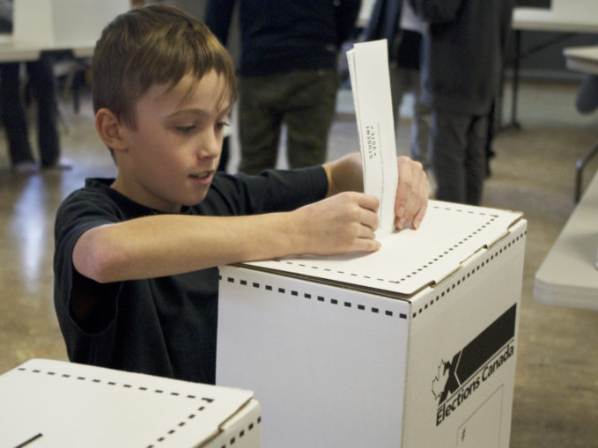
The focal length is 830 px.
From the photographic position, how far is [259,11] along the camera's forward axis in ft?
8.43

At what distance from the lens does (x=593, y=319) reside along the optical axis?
2.74 m

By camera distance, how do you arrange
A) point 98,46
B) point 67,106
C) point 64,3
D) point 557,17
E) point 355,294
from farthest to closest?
point 67,106 > point 557,17 > point 64,3 > point 98,46 > point 355,294

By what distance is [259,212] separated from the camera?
1.30 meters

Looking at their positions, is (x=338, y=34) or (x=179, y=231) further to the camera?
(x=338, y=34)

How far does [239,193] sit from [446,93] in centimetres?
171

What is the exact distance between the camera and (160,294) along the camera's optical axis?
1038mm

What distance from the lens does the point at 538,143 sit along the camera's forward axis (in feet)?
16.7

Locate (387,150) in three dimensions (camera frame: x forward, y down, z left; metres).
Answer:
(0.94, -0.08, -0.10)

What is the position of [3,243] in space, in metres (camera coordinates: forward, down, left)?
(3.46, 0.08, 1.24)

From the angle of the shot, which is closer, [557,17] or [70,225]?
[70,225]

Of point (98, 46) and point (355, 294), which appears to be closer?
point (355, 294)

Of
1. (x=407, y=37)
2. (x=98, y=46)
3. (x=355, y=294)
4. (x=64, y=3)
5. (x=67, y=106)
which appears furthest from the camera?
(x=67, y=106)

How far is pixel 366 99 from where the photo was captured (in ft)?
2.88

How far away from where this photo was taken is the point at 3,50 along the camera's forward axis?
3.96m

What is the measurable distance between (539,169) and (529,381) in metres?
2.40

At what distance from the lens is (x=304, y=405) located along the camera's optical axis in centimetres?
88

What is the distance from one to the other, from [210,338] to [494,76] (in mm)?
1991

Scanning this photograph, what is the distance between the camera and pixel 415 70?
3.67 meters

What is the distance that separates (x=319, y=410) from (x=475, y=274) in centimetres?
23

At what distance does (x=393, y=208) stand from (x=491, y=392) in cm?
27

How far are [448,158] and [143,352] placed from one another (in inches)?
83.2

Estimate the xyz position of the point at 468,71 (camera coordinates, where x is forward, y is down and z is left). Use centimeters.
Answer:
(275, -51, -56)
